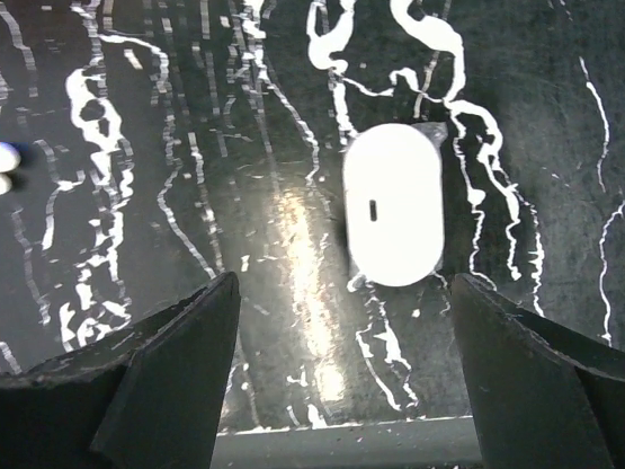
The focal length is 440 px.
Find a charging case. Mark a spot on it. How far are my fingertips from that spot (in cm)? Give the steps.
Where the fingertips would meet: pixel (342, 285), depth ≈ 14.9 cm
Charging case: pixel (393, 206), depth ≈ 17.9 cm
Forward = object depth - fingertip depth = 17.9 - 14.9 = 3.0 cm
Right of the fingertips ≈ 2.0 cm
Down from the fingertips ≈ -2.8 cm
Distance = sqrt(forward^2 + right^2 + down^2) = sqrt(3.0^2 + 2.0^2 + (-2.8)^2) = 4.6 cm
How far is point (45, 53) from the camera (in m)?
0.225
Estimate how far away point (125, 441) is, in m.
0.075
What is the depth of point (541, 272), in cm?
19.0
